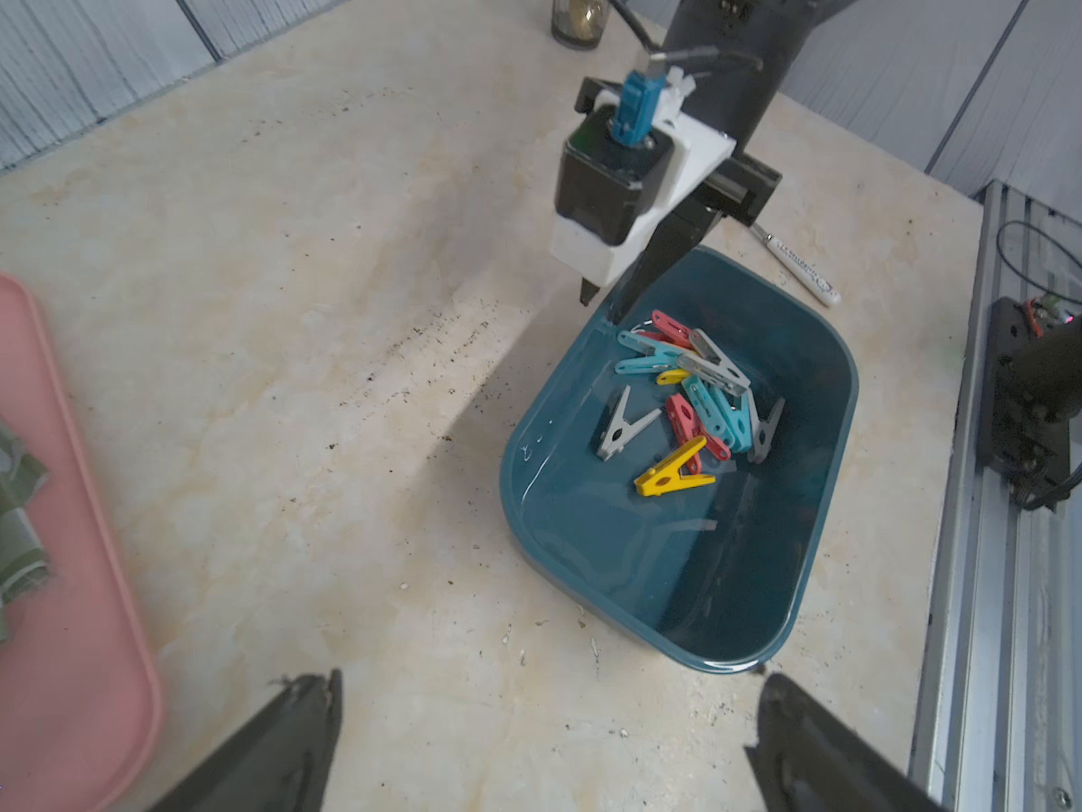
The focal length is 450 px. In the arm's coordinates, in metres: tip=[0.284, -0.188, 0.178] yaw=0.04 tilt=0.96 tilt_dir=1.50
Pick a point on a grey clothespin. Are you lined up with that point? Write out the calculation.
Grey clothespin: at (618, 435)
Spot straight below the gripper: (479, 682)
Error right in the image ≈ 0.088 m
Error up in the image ≈ 0.139 m
Image right, in the arm's axes = (cos(yaw), sin(yaw)) = (cos(0.04), sin(0.04)) = (0.999, 0.040)
Image up, in the arm's axes = (-sin(yaw), cos(yaw)) = (-0.040, 0.999)
Move = error right × image right + error up × image up = 0.088 × (0.999, 0.040) + 0.139 × (-0.040, 0.999) = (0.082, 0.142) m
Target = tip + move = (0.284, -0.188) + (0.082, 0.142) = (0.366, -0.046) m
Distance to move = √(0.082² + 0.142²) = 0.164 m
Lined up (within 0.02 m)? 0.164 ≥ 0.02, so no
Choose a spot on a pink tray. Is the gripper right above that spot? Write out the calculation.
Pink tray: at (41, 729)
Spot straight below the gripper: (479, 682)
Error right in the image ≈ -0.198 m
Error up in the image ≈ -0.016 m
Image right, in the arm's axes = (cos(yaw), sin(yaw)) = (cos(0.04), sin(0.04)) = (0.999, 0.040)
Image up, in the arm's axes = (-sin(yaw), cos(yaw)) = (-0.040, 0.999)
Move = error right × image right + error up × image up = -0.198 × (0.999, 0.040) + (-0.016) × (-0.040, 0.999) = (-0.197, -0.024) m
Target = tip + move = (0.284, -0.188) + (-0.197, -0.024) = (0.087, -0.212) m
Distance to move = √((-0.197)² + (-0.024)²) = 0.198 m
Lined up (within 0.02 m)? 0.198 ≥ 0.02, so no
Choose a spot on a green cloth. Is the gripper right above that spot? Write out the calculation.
Green cloth: at (9, 570)
Spot straight below the gripper: (479, 682)
Error right in the image ≈ -0.230 m
Error up in the image ≈ 0.047 m
Image right, in the arm's axes = (cos(yaw), sin(yaw)) = (cos(0.04), sin(0.04)) = (0.999, 0.040)
Image up, in the arm's axes = (-sin(yaw), cos(yaw)) = (-0.040, 0.999)
Move = error right × image right + error up × image up = -0.230 × (0.999, 0.040) + 0.047 × (-0.040, 0.999) = (-0.232, 0.038) m
Target = tip + move = (0.284, -0.188) + (-0.232, 0.038) = (0.052, -0.150) m
Distance to move = √((-0.232)² + 0.038²) = 0.235 m
Lined up (within 0.02 m)? 0.235 ≥ 0.02, so no
